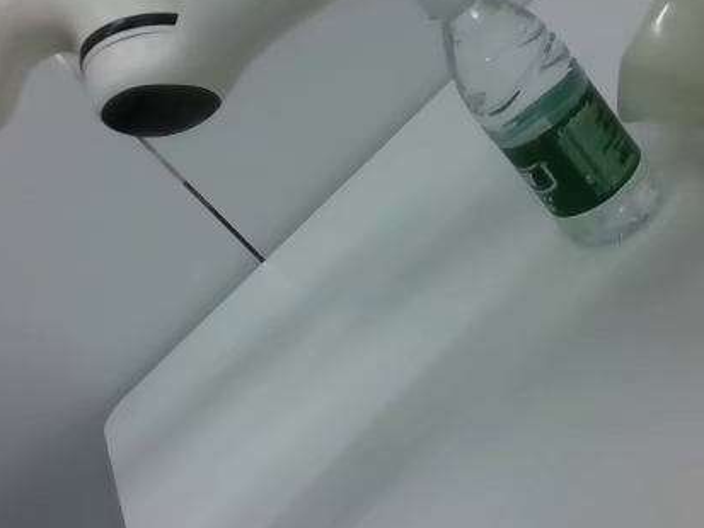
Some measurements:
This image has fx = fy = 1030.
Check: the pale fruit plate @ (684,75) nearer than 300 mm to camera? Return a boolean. False
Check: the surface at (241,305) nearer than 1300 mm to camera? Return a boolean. True
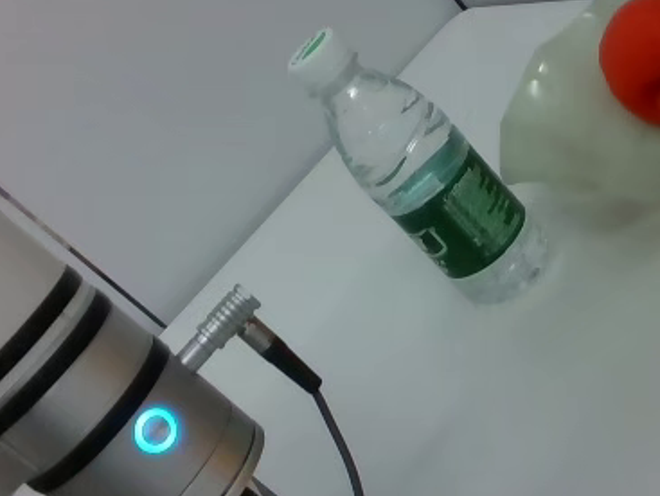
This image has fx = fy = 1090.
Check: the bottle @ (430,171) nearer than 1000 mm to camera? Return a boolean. True
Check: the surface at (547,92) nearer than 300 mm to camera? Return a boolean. False
